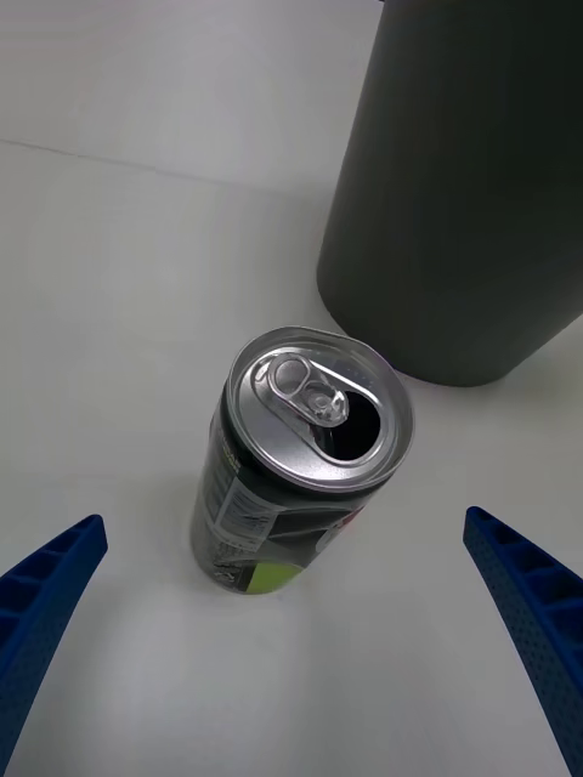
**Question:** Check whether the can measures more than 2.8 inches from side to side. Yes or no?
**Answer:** No.

